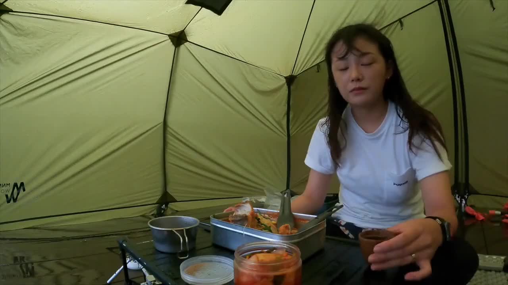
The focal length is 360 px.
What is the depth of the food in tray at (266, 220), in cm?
84.8
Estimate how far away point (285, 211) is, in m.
0.88
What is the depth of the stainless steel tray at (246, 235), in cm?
78.9
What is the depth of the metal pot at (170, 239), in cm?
80.1
